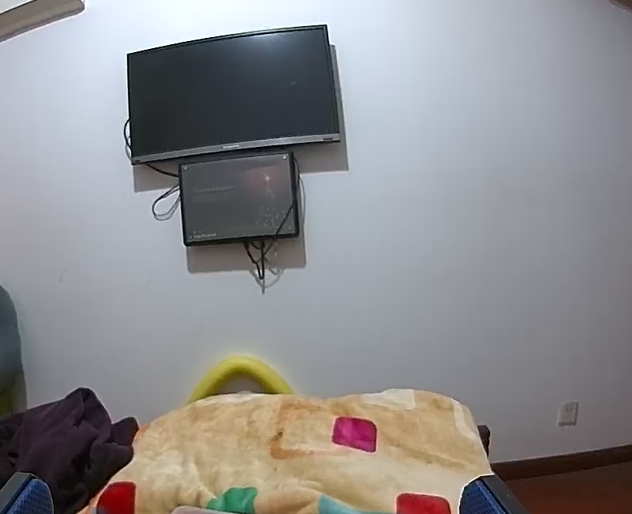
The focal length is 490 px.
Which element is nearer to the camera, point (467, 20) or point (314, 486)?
point (314, 486)

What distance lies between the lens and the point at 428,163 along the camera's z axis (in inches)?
65.05

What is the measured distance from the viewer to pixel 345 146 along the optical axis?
165.4cm

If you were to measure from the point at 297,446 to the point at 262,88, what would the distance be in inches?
47.28

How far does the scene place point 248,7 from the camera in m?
1.649

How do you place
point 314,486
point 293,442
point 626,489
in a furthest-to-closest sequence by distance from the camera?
point 626,489 > point 293,442 > point 314,486

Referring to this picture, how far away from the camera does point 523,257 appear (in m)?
1.656

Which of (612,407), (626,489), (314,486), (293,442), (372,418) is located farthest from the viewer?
(612,407)

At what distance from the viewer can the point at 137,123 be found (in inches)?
62.86

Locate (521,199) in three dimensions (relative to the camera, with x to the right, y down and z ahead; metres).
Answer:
(0.742, -0.230, 1.651)

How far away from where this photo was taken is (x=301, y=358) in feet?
5.503

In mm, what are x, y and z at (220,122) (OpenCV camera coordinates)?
(-308, -461, 1592)

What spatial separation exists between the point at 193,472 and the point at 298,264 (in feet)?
3.184

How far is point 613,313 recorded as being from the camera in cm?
165.7

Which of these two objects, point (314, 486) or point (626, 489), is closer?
point (314, 486)

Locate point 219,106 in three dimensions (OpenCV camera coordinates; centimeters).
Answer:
(-31.1, -51.8, 159.0)

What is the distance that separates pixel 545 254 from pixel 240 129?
1.154 m

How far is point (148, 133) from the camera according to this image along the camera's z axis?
1.597 m

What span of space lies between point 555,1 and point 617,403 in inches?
64.34

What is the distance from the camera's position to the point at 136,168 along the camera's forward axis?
1.668 meters

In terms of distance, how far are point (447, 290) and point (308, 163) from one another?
641 mm

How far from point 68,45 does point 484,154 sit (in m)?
1.630

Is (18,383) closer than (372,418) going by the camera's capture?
No
